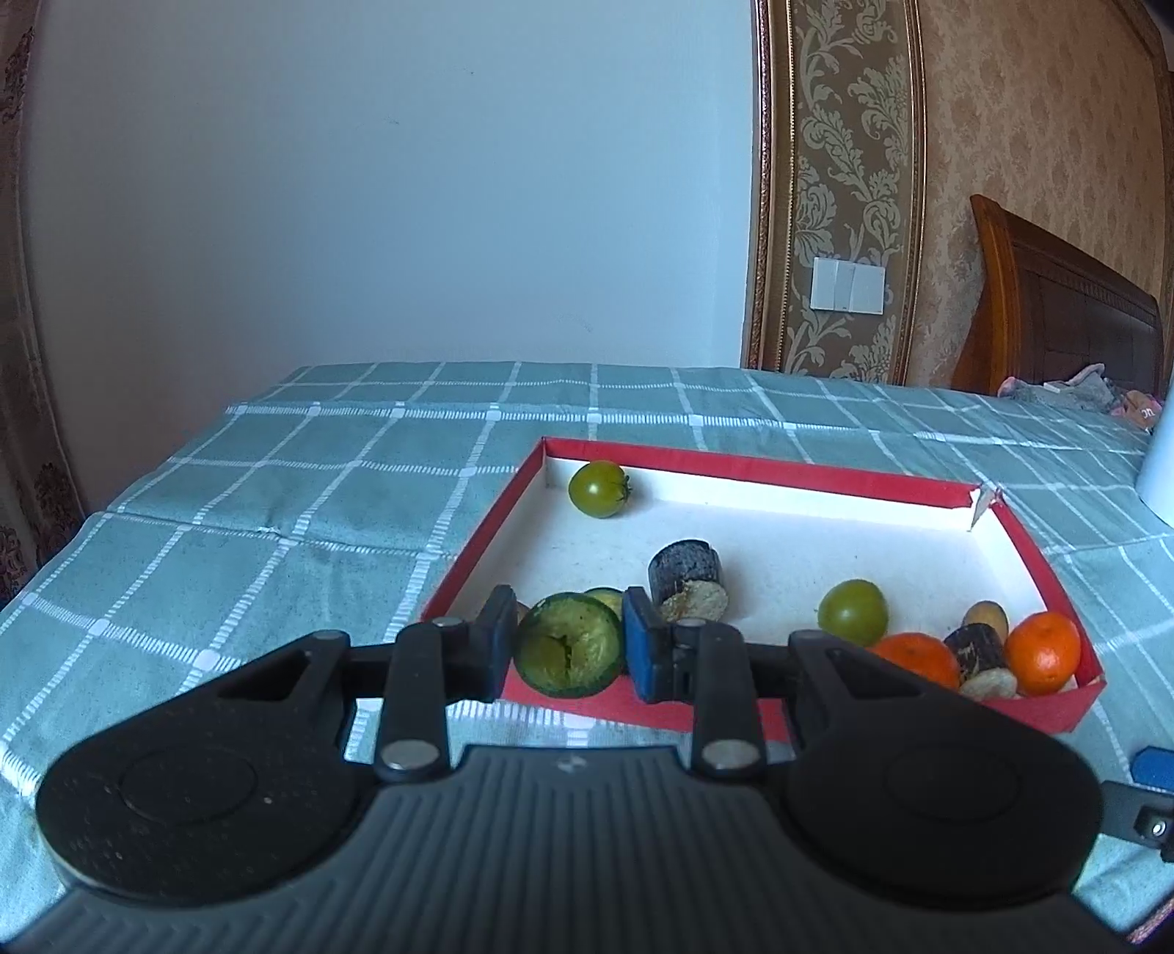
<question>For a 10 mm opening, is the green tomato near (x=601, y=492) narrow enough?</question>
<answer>no</answer>
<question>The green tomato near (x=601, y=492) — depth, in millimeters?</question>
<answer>320 mm</answer>
